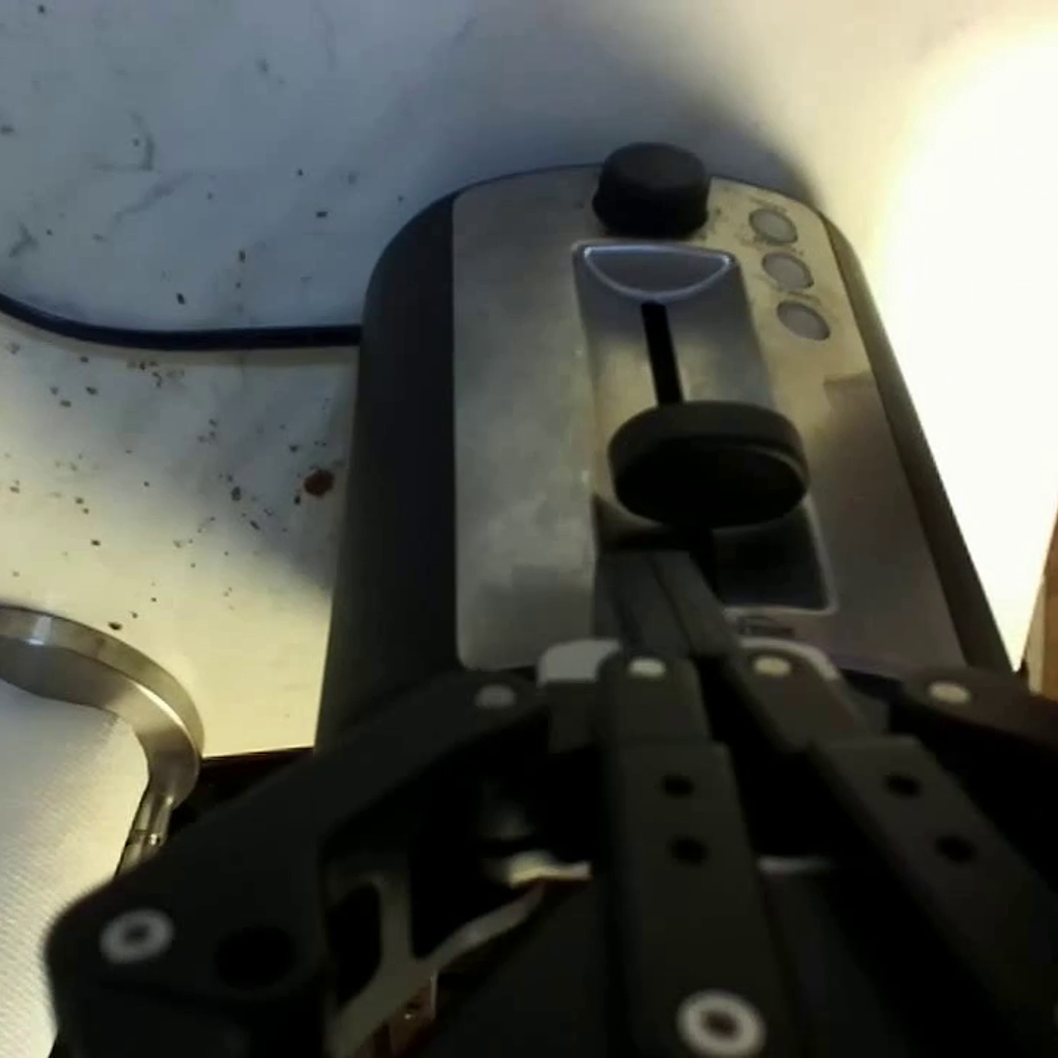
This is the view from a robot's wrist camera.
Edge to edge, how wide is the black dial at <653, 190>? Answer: 2.8 cm.
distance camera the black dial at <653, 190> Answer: 26.4 cm.
